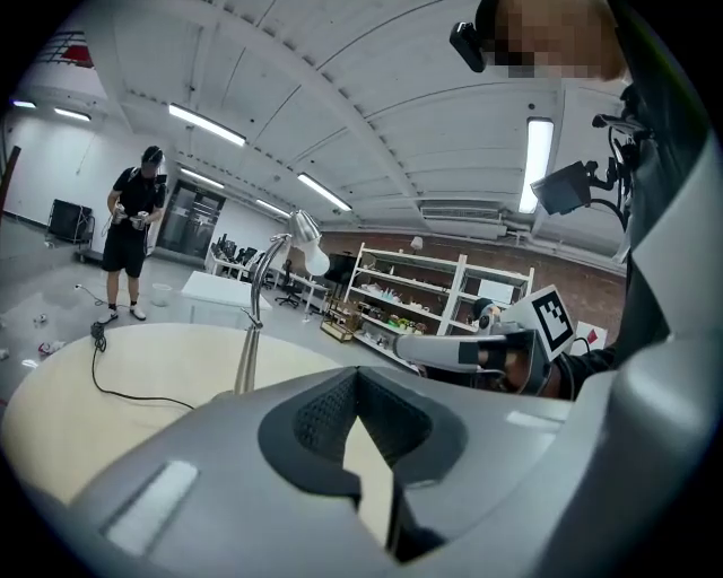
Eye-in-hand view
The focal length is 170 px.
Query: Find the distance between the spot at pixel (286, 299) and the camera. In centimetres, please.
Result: 450.6 centimetres
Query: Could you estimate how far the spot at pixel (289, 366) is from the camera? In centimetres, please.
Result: 58.0 centimetres
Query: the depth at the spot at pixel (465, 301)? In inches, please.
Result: 106.3 inches
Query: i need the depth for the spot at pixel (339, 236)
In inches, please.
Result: 205.6 inches
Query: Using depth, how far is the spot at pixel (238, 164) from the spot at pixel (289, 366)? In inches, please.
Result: 182.1 inches
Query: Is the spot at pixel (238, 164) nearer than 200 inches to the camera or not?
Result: yes
